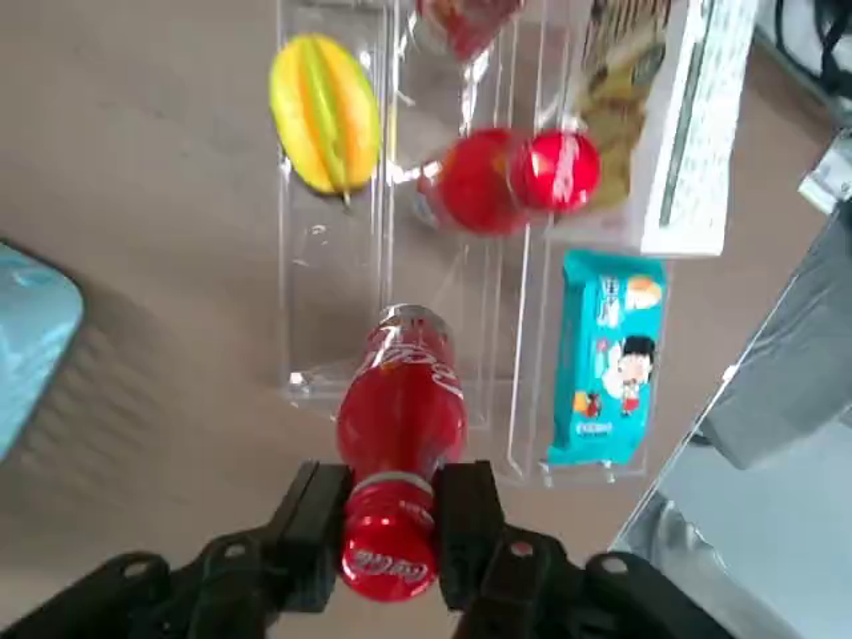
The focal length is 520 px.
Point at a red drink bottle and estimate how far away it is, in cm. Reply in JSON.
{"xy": [498, 179], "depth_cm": 20.2}
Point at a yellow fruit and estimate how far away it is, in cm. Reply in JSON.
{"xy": [324, 105], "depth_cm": 33.2}
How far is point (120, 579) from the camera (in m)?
0.089
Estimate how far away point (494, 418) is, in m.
0.473
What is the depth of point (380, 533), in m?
0.115
